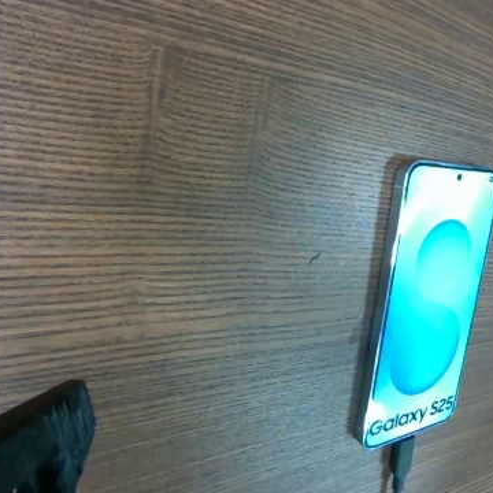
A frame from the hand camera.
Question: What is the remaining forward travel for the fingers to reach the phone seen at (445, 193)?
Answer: 126 millimeters

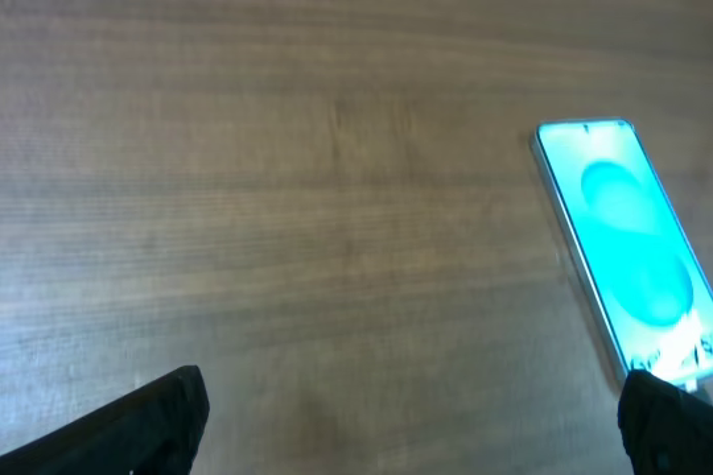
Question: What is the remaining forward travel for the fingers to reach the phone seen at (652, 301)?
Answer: 105 millimeters

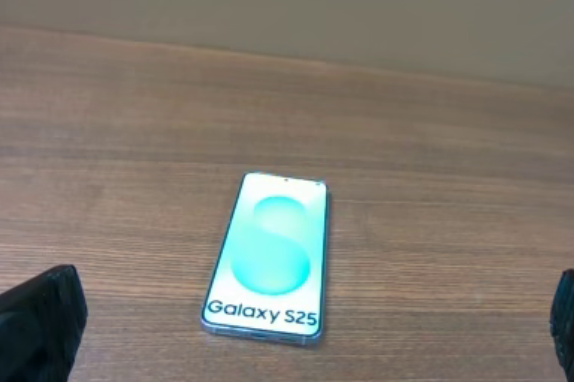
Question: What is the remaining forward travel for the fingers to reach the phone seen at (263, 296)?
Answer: 143 millimeters

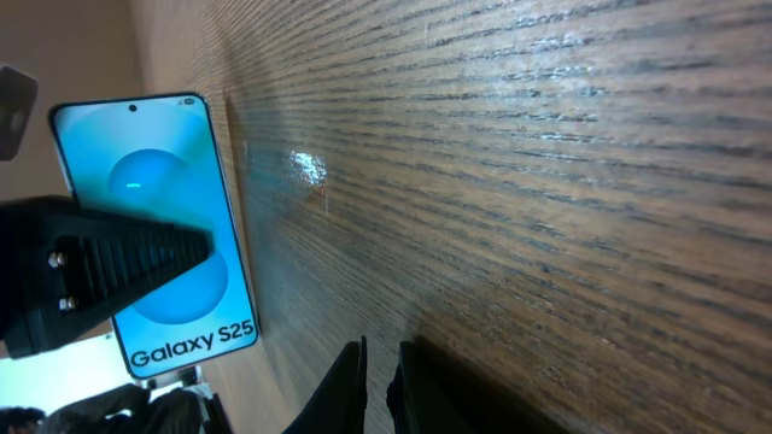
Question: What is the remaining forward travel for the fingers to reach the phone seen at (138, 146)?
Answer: 106 millimeters

